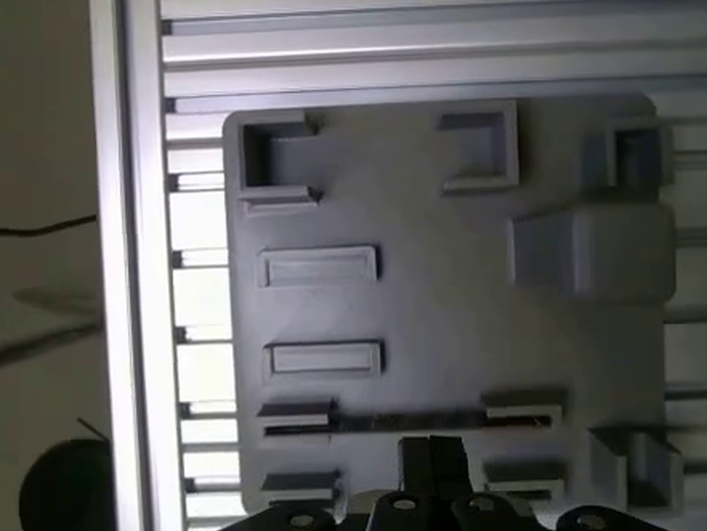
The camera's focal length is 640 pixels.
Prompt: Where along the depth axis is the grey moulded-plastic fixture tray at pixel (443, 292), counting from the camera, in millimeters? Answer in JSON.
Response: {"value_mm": 315}

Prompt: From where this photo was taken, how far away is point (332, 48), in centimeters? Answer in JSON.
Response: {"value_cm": 32.3}

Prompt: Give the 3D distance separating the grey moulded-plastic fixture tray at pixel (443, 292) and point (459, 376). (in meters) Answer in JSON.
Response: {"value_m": 0.043}

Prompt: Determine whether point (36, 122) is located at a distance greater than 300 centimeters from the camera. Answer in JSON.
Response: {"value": false}

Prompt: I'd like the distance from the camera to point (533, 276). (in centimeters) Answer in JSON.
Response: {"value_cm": 29.3}

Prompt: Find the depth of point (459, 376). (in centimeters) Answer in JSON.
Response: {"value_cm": 31.6}

